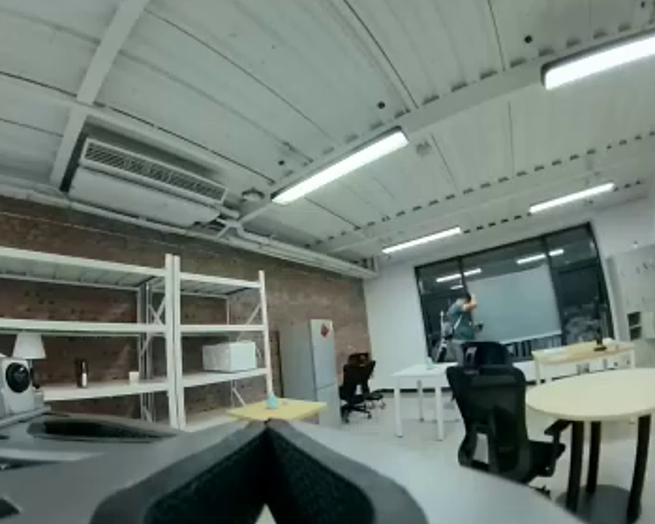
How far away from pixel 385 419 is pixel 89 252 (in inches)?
166.61

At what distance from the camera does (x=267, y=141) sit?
88.57 inches

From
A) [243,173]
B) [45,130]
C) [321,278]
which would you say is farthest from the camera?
[321,278]

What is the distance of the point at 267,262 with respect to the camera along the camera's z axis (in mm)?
3892

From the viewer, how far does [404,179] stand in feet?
10.61

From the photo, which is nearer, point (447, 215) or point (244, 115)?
point (244, 115)

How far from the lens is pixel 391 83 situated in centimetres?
187.1

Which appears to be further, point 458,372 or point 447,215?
point 447,215

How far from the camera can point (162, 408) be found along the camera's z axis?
209.2cm

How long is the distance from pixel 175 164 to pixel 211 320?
1.64 m

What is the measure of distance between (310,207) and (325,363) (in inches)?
77.72

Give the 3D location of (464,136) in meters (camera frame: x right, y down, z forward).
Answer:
(1.325, -1.187, 2.562)

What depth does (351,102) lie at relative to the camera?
200.4 cm

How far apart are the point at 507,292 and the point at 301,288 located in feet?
12.85

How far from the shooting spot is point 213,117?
1.86 metres

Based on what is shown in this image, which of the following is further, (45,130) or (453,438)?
(453,438)

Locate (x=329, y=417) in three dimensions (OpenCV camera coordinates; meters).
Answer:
(0.078, 1.920, 3.236)

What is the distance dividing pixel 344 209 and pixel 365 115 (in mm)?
1694

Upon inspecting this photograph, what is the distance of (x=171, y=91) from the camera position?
1.53 m

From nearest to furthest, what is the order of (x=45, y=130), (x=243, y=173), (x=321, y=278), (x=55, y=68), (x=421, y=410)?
1. (x=55, y=68)
2. (x=45, y=130)
3. (x=243, y=173)
4. (x=421, y=410)
5. (x=321, y=278)

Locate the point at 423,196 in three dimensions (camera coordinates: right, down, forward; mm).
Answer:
(1262, -858, 3710)

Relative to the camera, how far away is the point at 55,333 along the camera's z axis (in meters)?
1.50

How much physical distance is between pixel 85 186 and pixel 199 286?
1.34 m
